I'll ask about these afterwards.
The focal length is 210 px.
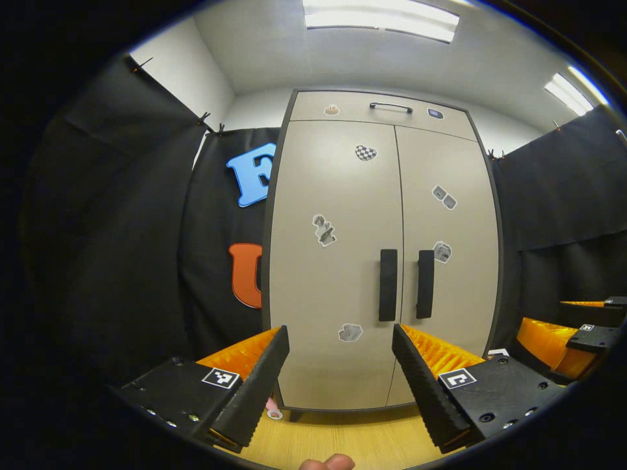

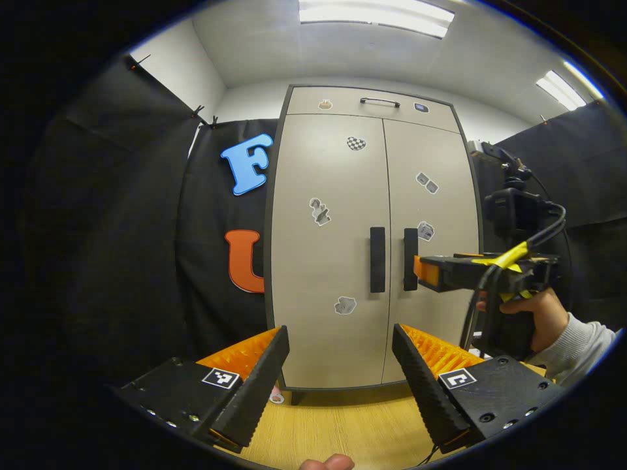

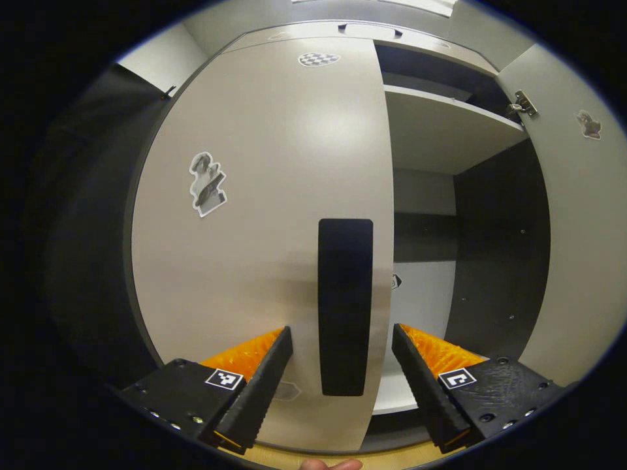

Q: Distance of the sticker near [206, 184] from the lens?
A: The estimated depth of the sticker near [206, 184] from the camera is 15.3cm.
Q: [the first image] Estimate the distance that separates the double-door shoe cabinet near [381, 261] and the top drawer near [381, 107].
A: The straight-line distance between the double-door shoe cabinet near [381, 261] and the top drawer near [381, 107] is 43.7cm.
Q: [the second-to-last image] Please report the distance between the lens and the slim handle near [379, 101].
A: From the lens, the slim handle near [379, 101] is about 45.3cm away.
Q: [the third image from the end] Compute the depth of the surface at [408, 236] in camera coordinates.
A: The depth of the surface at [408, 236] is 36.2cm.
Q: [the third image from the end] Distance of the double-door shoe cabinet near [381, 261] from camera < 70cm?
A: Yes
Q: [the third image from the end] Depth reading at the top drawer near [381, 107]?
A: The top drawer near [381, 107] appears at a camera distance of 42.1cm.
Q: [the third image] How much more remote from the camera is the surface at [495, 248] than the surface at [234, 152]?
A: Taking the surface at [234, 152] as the reference, the surface at [495, 248] is farther away by 10.7cm.
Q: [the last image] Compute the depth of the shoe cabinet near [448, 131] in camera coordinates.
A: The shoe cabinet near [448, 131] sits 21.6cm from the camera.
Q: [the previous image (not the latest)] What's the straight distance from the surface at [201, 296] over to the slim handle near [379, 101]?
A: Taking depth into account, the surface at [201, 296] and the slim handle near [379, 101] are 106.1cm apart.
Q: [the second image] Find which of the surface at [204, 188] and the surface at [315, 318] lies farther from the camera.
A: From the camera's viewpoint, the farther of the surface at [204, 188] and the surface at [315, 318] is the surface at [204, 188].
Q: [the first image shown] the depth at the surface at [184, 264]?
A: The camera sees the surface at [184, 264] at a depth of 78.3cm.
